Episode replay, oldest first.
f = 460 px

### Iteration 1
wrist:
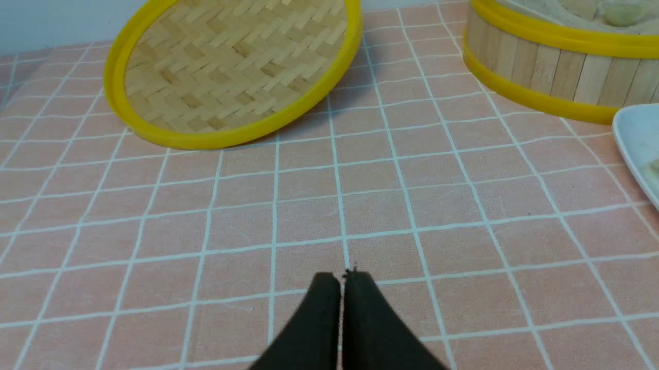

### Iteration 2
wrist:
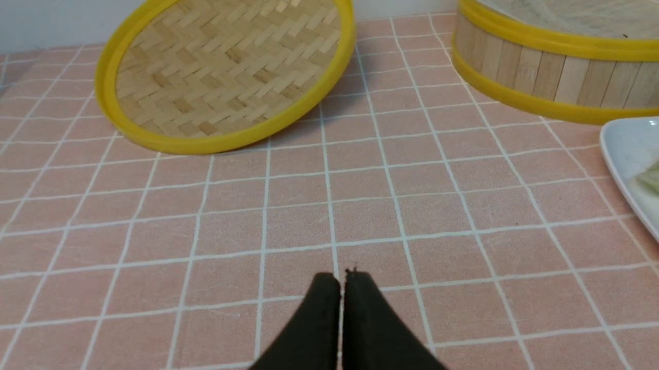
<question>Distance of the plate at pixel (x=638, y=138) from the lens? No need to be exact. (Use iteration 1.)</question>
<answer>About 35 centimetres</answer>
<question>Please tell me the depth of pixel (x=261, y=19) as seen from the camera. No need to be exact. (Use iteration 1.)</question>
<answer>About 42 centimetres</answer>
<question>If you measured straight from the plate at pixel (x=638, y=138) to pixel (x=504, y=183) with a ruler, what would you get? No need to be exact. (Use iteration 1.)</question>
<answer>About 11 centimetres</answer>
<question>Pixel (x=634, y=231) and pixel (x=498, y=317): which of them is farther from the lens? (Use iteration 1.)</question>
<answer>Pixel (x=634, y=231)</answer>
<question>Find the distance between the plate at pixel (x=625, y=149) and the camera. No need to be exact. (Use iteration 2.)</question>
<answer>About 36 centimetres</answer>
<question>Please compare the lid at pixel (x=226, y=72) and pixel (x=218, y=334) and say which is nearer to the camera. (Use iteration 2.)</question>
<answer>Pixel (x=218, y=334)</answer>
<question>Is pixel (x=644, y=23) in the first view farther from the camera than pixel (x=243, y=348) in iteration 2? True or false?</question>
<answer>True</answer>
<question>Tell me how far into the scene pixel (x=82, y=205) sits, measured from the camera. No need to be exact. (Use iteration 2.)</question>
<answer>About 34 centimetres</answer>
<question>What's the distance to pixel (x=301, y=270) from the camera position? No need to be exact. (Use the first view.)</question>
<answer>About 29 centimetres</answer>
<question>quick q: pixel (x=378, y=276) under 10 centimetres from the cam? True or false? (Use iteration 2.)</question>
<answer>False</answer>
